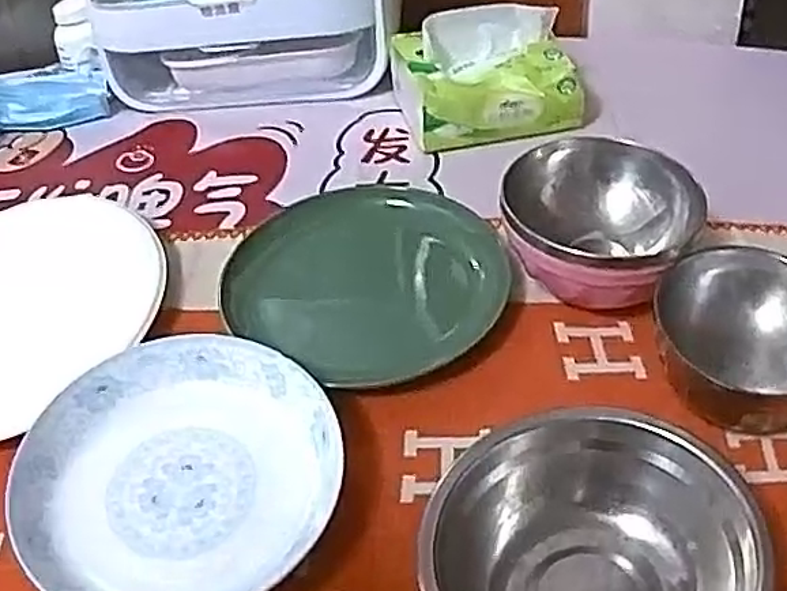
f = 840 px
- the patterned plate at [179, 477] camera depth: 16.7 inches.
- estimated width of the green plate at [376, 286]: 7.0 inches.
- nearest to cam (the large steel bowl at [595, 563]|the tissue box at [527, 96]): The large steel bowl.
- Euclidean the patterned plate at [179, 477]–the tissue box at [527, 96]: 14.8 inches.
